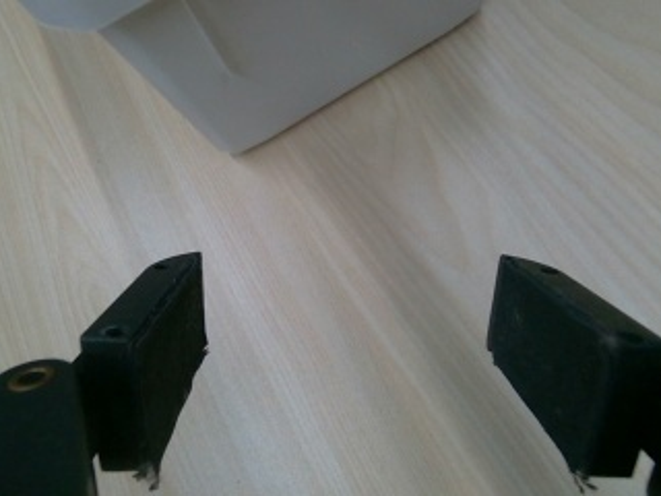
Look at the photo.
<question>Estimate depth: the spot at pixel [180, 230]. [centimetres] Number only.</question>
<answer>23.4</answer>
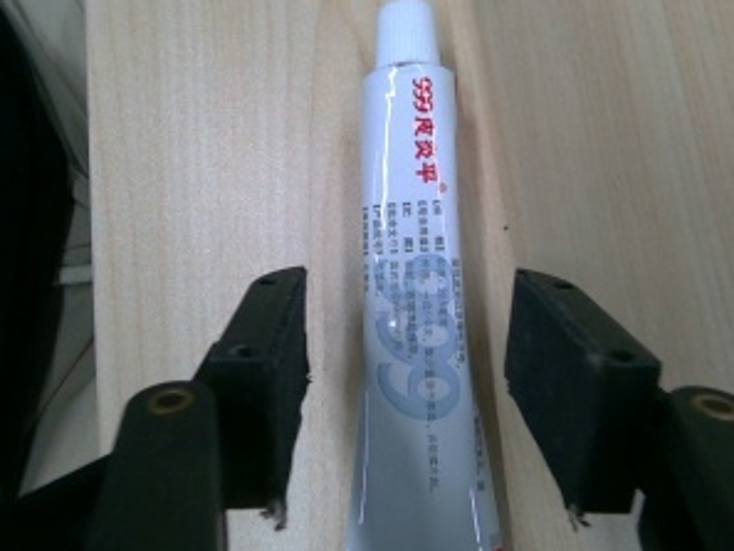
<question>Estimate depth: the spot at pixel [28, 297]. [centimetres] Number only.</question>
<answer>21.0</answer>
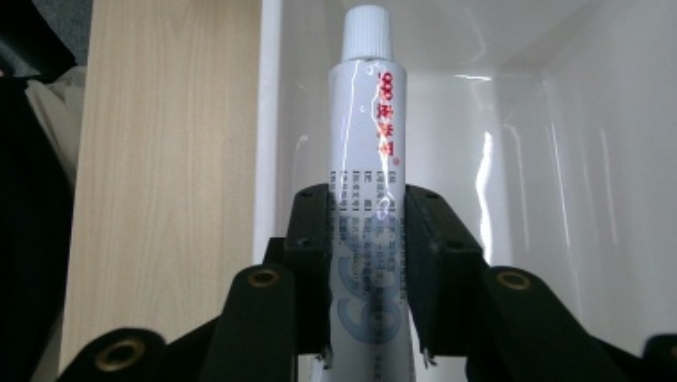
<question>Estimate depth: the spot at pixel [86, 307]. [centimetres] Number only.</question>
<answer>25.1</answer>
